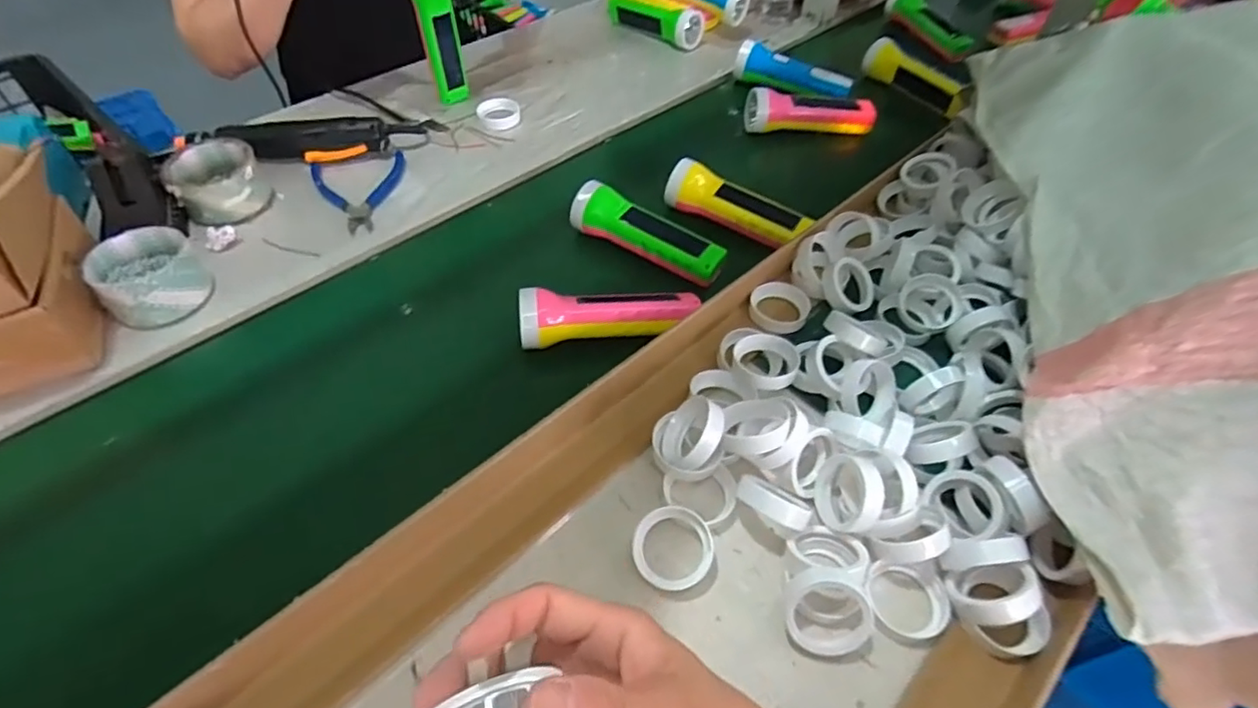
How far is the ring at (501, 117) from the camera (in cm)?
79.9
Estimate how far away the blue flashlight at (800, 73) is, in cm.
84.9
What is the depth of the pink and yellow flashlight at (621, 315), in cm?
54.9
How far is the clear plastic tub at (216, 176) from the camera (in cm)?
66.2
